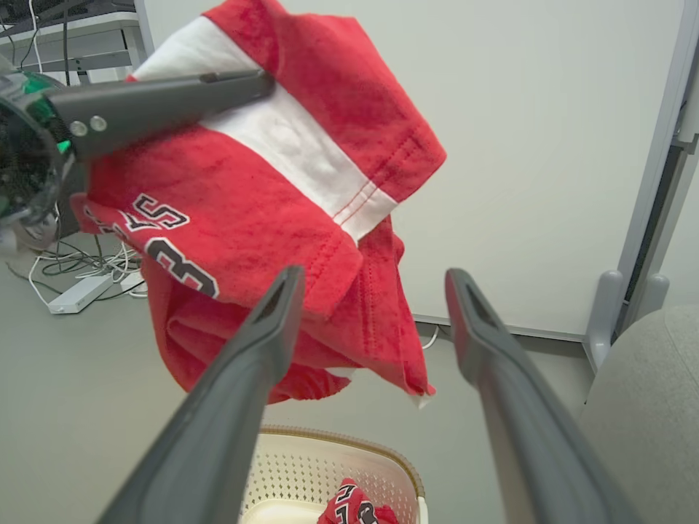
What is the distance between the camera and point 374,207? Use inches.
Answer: It's about 5.7 in away.
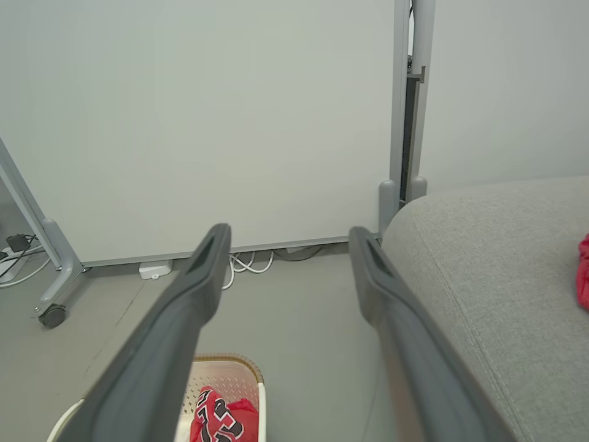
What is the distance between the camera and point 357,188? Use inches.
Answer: It's about 30.8 in away.
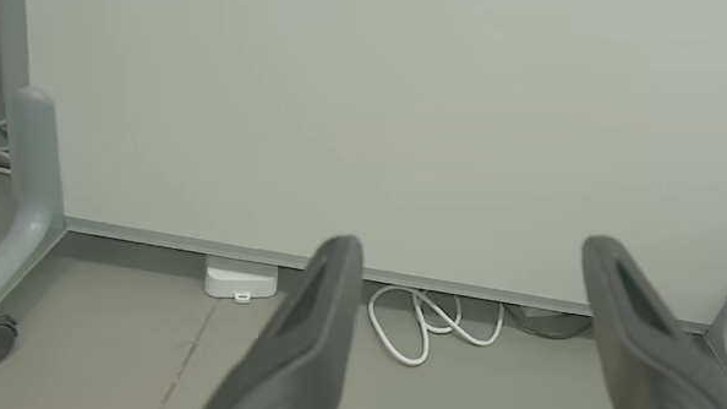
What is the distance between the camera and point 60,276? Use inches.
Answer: It's about 33.4 in away.
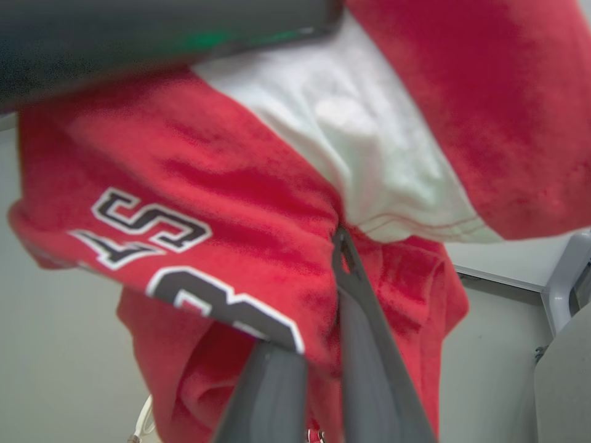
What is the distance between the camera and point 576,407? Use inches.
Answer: It's about 11.7 in away.
